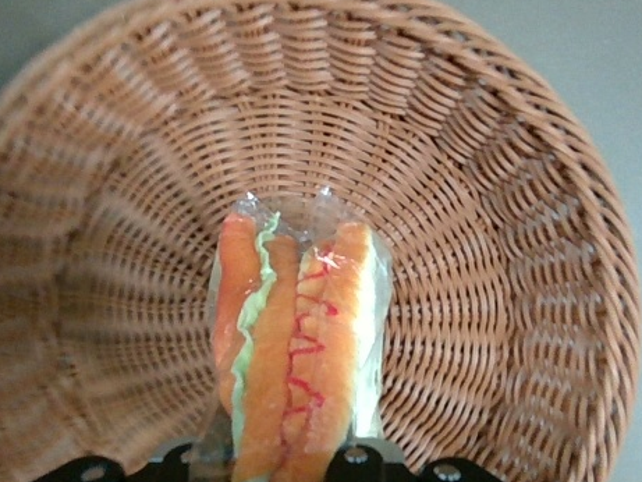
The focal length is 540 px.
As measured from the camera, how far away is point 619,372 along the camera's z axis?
0.216 metres

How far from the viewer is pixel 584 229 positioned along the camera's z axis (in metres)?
0.217

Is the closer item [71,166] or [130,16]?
[130,16]

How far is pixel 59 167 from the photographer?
0.234m

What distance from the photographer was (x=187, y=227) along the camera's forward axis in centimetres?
25.3

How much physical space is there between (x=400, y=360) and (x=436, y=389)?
23 millimetres

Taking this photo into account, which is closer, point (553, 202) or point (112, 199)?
point (553, 202)

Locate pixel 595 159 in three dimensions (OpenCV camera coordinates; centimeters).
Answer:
(10.8, -3.2, 21.0)

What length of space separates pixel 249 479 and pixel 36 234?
0.175 m

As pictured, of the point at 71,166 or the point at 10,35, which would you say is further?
the point at 10,35

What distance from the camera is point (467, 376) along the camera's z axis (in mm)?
256

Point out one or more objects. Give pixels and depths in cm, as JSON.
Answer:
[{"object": "round reddish-brown wicker basket", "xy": [506, 192], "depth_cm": 24.1}]

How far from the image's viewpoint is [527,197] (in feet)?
0.763

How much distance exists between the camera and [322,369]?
0.127m

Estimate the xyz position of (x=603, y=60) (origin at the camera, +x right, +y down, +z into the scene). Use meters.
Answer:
(0.141, -0.090, 0.266)

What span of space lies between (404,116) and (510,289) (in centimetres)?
9.7

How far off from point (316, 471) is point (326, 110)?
175 millimetres

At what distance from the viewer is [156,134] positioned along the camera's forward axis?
9.89 inches
